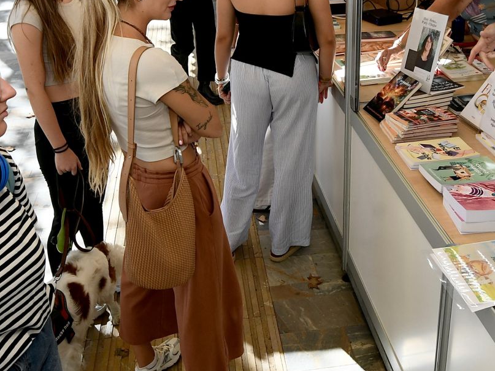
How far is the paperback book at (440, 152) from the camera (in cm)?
204.1
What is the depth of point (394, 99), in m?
2.428
